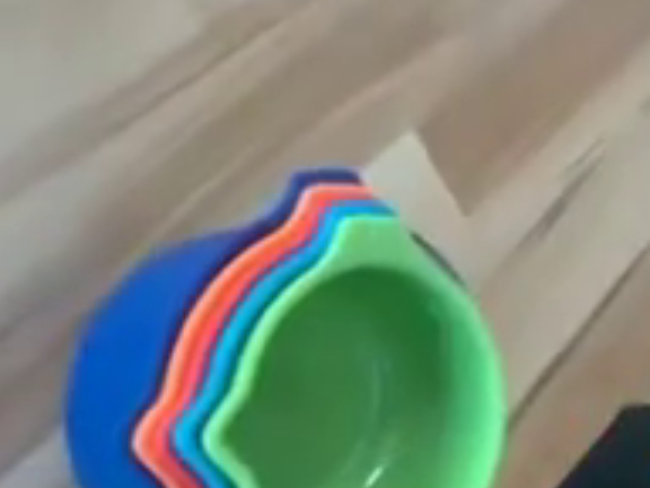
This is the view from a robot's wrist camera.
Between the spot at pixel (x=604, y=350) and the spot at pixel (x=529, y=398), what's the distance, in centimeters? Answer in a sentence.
Measured in 3D, the distance from the spot at pixel (x=604, y=350) to the spot at pixel (x=529, y=398) is 3.7 centimeters.
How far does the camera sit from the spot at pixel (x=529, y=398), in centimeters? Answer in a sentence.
The z-distance from the camera to the spot at pixel (x=529, y=398) is 34.2 centimeters.
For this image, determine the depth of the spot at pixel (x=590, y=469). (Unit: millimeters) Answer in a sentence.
The spot at pixel (x=590, y=469) sits 86 millimeters from the camera.
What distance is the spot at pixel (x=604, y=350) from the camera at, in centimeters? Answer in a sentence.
In this image, the depth of the spot at pixel (x=604, y=350) is roughly 36.1 centimeters.
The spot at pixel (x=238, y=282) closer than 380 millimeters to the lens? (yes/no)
Yes.
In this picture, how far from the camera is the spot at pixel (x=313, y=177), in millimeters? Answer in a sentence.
From the viewpoint of this photo, the spot at pixel (x=313, y=177) is 234 millimeters away.
